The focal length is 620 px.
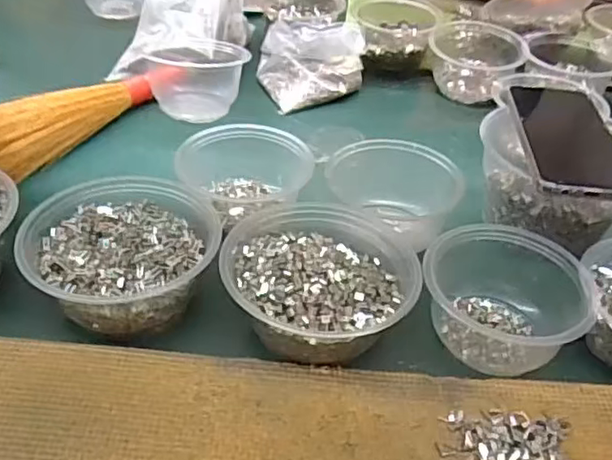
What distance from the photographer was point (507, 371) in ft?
1.431

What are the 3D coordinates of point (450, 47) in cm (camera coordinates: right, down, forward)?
(19.4, -24.4, 83.6)

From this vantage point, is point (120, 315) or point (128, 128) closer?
point (120, 315)

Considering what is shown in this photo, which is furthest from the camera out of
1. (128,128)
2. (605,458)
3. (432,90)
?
(432,90)

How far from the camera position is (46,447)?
0.362 meters

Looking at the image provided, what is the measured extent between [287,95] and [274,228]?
0.287 meters

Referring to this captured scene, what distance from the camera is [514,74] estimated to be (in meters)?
0.739

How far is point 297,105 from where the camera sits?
27.80 inches

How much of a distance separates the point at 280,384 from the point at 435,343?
0.118 m

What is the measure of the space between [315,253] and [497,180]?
19.5cm

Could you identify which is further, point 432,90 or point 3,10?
point 3,10

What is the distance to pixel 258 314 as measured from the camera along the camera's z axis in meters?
0.402

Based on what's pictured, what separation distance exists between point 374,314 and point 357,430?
2.89 inches

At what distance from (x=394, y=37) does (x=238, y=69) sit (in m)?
0.234

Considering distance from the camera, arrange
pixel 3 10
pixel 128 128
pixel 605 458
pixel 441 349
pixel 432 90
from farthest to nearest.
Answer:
pixel 3 10
pixel 432 90
pixel 128 128
pixel 441 349
pixel 605 458

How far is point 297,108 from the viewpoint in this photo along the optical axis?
706mm

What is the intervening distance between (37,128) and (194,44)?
0.214 meters

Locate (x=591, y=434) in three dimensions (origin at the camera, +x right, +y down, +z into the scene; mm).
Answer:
(179, 128, 392)

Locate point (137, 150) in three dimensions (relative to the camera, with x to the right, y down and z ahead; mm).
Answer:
(-171, -80, 634)

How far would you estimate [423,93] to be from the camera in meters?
0.760

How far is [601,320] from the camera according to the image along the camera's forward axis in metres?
0.424

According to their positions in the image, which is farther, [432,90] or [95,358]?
[432,90]

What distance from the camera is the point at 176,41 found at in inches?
28.26
